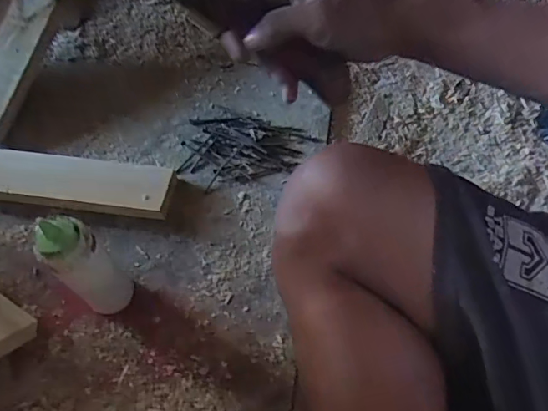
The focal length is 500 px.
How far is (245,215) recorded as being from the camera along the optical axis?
2.134 feet

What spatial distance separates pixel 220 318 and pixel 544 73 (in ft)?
1.346

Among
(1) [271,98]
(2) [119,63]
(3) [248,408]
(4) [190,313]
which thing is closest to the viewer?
(3) [248,408]

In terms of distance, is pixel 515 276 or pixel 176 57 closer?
pixel 515 276

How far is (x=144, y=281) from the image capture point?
0.612 meters

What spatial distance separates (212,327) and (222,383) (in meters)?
0.064

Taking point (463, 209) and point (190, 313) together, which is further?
point (190, 313)

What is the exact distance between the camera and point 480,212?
1.319 feet

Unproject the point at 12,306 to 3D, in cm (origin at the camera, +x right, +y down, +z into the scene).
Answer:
(-30.6, 11.7, 57.8)

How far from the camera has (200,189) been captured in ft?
2.209

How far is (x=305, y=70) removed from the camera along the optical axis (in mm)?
391

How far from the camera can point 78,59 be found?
815 millimetres

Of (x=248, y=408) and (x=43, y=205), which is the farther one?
(x=43, y=205)

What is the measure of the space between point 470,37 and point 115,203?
1.517 ft

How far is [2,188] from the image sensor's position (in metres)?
0.652

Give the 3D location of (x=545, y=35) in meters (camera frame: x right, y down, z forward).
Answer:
(0.201, -0.125, 0.365)

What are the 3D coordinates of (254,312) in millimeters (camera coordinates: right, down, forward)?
(-23, 125, 583)

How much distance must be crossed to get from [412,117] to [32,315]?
574mm

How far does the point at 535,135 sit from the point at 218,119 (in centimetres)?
44.8

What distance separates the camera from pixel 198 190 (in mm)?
671

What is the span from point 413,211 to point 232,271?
0.930ft

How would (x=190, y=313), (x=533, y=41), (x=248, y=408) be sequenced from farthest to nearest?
(x=190, y=313) → (x=248, y=408) → (x=533, y=41)

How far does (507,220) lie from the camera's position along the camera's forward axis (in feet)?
1.331
